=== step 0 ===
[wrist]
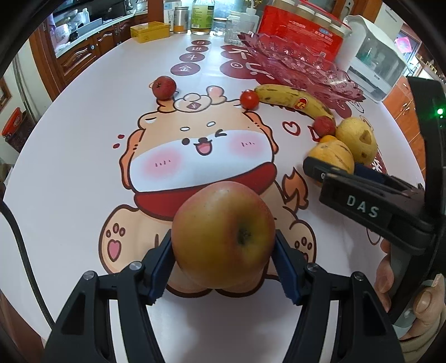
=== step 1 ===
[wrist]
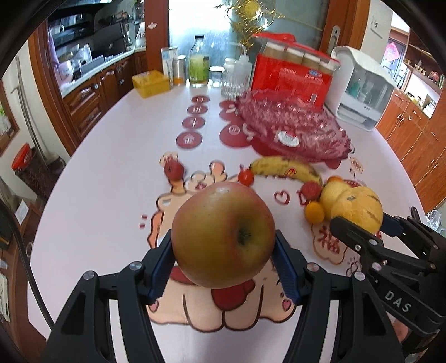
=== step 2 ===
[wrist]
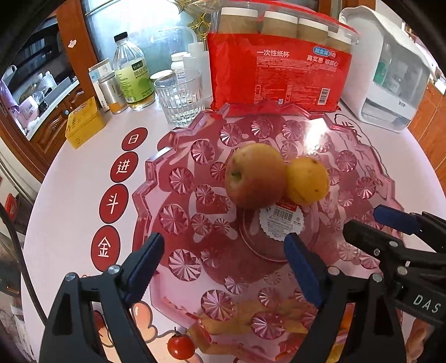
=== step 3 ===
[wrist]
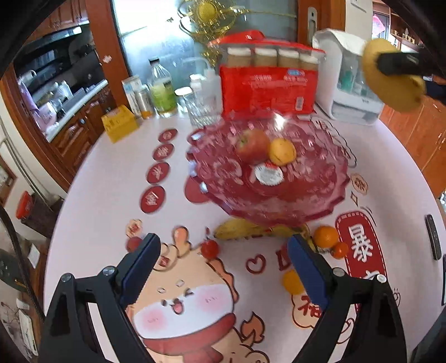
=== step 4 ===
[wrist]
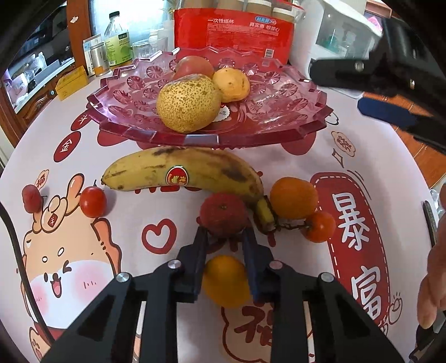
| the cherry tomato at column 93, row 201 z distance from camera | 4.5 inches |
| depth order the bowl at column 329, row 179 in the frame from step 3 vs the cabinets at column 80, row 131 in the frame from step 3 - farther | The cabinets |
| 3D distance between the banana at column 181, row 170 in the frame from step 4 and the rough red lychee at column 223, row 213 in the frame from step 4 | 1.8 inches |
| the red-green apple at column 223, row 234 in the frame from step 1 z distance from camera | 3.1 inches |
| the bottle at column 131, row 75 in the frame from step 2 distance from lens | 10.4 inches |
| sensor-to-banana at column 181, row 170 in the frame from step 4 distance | 5.1 inches |
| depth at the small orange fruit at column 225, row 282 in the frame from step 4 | 3.5 inches |
